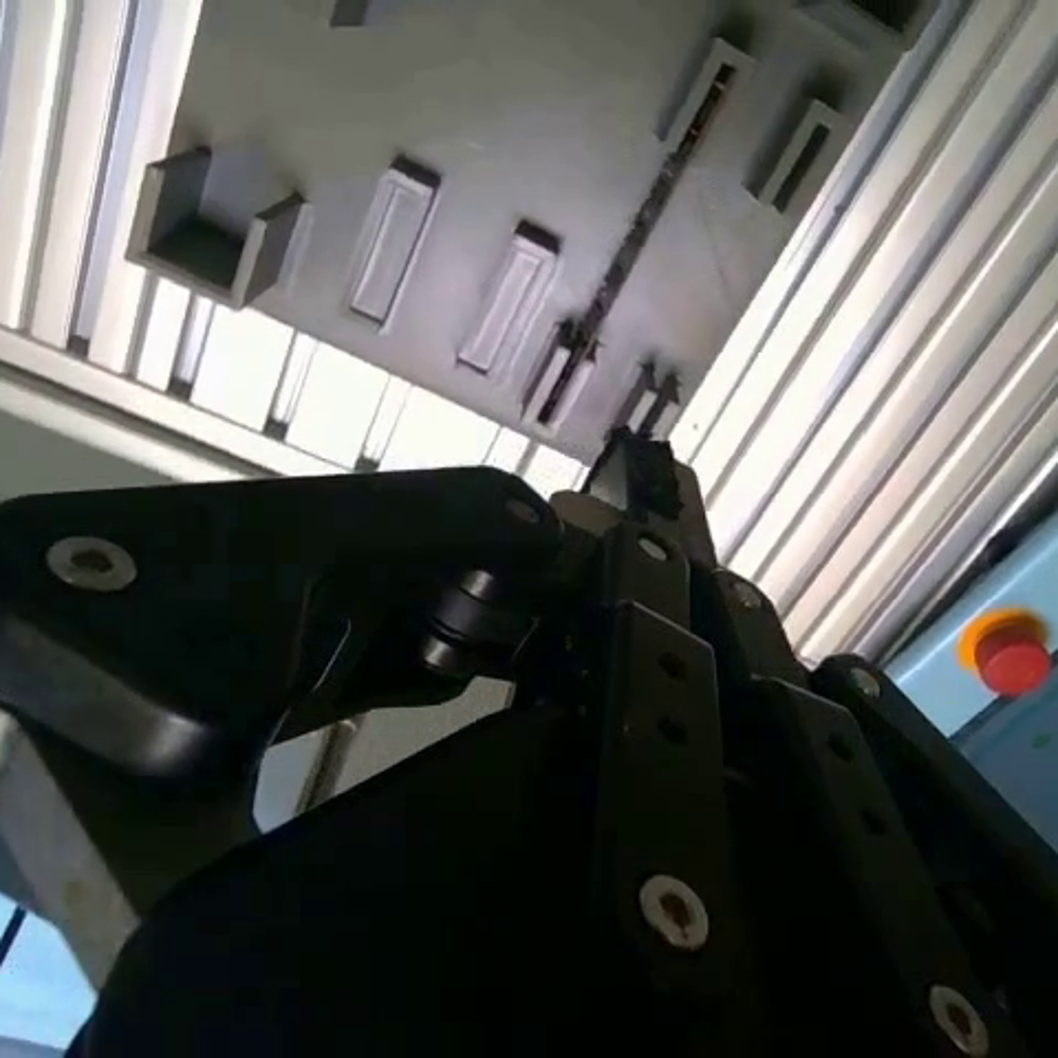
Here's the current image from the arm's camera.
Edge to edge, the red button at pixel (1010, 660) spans 3 centimeters.
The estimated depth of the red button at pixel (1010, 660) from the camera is 36 centimeters.
